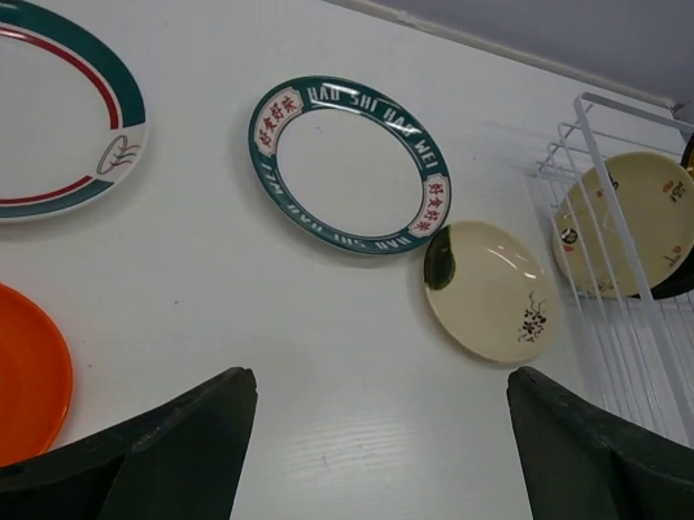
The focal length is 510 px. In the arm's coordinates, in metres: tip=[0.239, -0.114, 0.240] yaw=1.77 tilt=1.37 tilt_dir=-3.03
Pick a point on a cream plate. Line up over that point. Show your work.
Cream plate: at (492, 295)
Where the gripper would land: (249, 486)
Offset right in the picture ≈ 0.210 m
Offset up in the picture ≈ 0.194 m
Picture right, in the arm's axes = (cos(yaw), sin(yaw)) = (cos(1.77), sin(1.77)) = (-0.198, 0.980)
Picture up, in the arm's axes = (-sin(yaw), cos(yaw)) = (-0.980, -0.198)
Move = offset right * picture right + offset up * picture up = 0.210 * (-0.198, 0.980) + 0.194 * (-0.980, -0.198) = (-0.232, 0.167) m
Target = tip + move = (0.239, -0.114) + (-0.232, 0.167) = (0.007, 0.053) m
Length of the move = sqrt((-0.232)^2 + 0.167^2) = 0.286 m
Lined up before the move (within 0.02 m)? 0.286 >= 0.02, so no
